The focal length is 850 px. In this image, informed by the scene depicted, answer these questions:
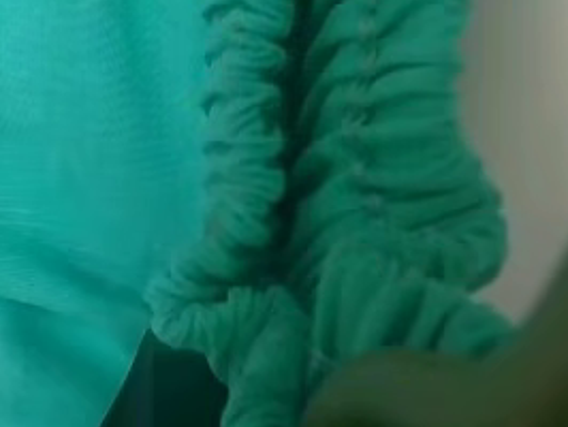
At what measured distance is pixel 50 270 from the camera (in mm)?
106

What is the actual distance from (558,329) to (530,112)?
0.077m

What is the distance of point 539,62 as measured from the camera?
155mm

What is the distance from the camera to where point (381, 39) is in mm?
77

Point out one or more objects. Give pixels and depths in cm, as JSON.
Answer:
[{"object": "bunched elastic waistband", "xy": [344, 159], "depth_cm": 7.5}]

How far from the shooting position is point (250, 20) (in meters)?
0.075

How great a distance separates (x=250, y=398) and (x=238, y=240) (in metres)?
0.013

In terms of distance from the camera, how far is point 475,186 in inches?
3.15

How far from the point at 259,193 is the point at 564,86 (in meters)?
0.097

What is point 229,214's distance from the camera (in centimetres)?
7.3

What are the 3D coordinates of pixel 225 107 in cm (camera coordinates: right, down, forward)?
(-0.5, -0.9, 7.5)

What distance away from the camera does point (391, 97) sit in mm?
76

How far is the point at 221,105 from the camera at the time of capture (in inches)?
2.95

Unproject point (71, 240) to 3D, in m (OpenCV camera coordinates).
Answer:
(-0.027, 0.003, 0.104)
